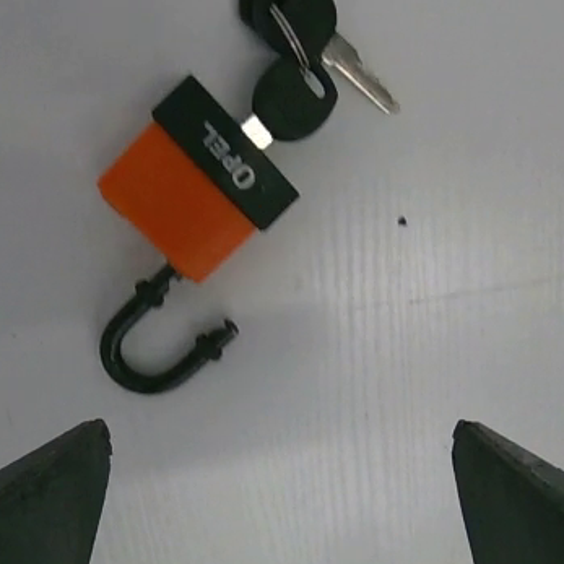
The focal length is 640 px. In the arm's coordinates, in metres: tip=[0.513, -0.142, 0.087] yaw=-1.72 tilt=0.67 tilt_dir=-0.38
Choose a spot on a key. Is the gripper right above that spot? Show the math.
Key: at (286, 2)
Where the gripper would land: (246, 365)
Error right in the picture ≈ 0.011 m
Error up in the picture ≈ 0.109 m
Picture right, in the arm's axes = (cos(yaw), sin(yaw)) = (cos(-1.72), sin(-1.72)) = (-0.149, -0.989)
Picture up, in the arm's axes = (-sin(yaw), cos(yaw)) = (0.989, -0.149)
Move = error right × picture right + error up × picture up = 0.011 × (-0.149, -0.989) + 0.109 × (0.989, -0.149) = (0.106, -0.027) m
Target = tip + move = (0.513, -0.142) + (0.106, -0.027) = (0.619, -0.169) m
Length of the move = √(0.106² + (-0.027)²) = 0.109 m
Lined up (within 0.02 m)? 0.109 ≥ 0.02, so no
